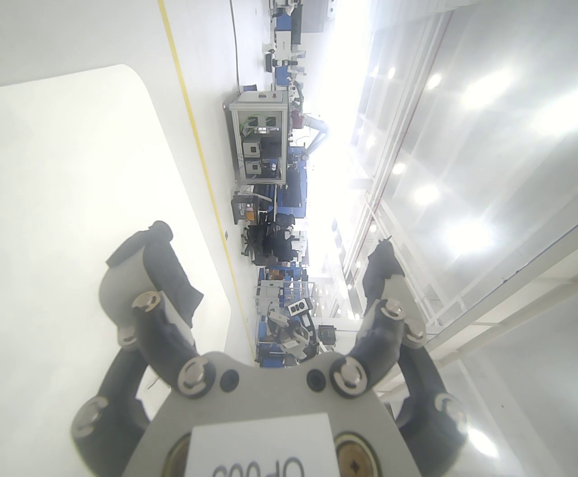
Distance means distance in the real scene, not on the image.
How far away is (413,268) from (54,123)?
6036 millimetres

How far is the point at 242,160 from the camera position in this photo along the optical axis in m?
3.345

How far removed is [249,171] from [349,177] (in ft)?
15.050

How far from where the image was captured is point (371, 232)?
22.688 ft

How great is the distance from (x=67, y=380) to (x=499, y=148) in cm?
505.4

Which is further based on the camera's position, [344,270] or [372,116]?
[344,270]

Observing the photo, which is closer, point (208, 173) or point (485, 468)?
point (208, 173)

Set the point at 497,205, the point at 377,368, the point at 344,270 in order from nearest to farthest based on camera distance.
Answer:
the point at 377,368 < the point at 497,205 < the point at 344,270

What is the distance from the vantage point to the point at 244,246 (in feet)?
14.318

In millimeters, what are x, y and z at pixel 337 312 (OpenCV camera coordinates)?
(2249, 2863, 7667)

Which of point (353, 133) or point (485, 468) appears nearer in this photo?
point (485, 468)

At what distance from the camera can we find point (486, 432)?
11.238 ft

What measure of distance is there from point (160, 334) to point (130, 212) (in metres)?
0.363

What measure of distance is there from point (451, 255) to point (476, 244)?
21.49 inches

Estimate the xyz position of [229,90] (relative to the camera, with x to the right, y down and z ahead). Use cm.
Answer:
(-75.8, -227.8, 312.5)

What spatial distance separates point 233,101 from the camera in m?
2.978

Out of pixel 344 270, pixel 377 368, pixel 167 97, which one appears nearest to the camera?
pixel 377 368

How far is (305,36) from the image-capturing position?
558.8cm

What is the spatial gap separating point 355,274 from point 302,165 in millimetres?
5266

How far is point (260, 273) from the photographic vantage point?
6.460 m

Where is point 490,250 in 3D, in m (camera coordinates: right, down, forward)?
(3.449, 0.216, 3.277)

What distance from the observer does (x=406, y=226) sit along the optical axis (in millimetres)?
5314

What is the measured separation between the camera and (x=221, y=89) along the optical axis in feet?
9.123
